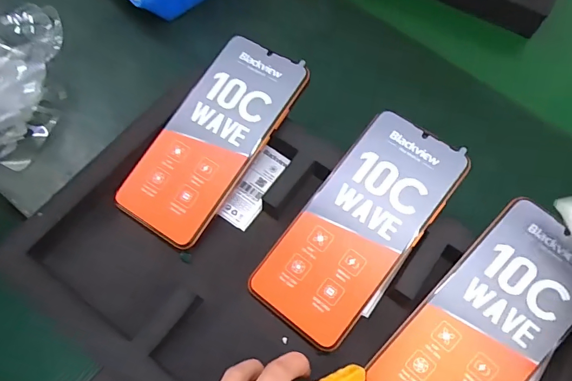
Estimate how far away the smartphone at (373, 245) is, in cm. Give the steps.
Opposite edges: (433, 135), (287, 323)
Physical span across the line of sight ≈ 17.0 cm
Apparent span = sqrt((433 - 287)^2 + (323 - 135)^2) = 238 px
Focal length ≈ 430 px
Depth = focal length * physical span / apparent span = 430 * 17.0 / 238 = 30.7 cm
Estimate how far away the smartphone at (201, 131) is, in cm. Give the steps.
Opposite edges: (275, 53), (149, 230)
Physical span across the line of sight ≈ 16.7 cm
Apparent span = sqrt((275 - 149)^2 + (230 - 53)^2) = 217 px
Depth = focal length * physical span / apparent span = 430 * 16.7 / 217 = 33.1 cm
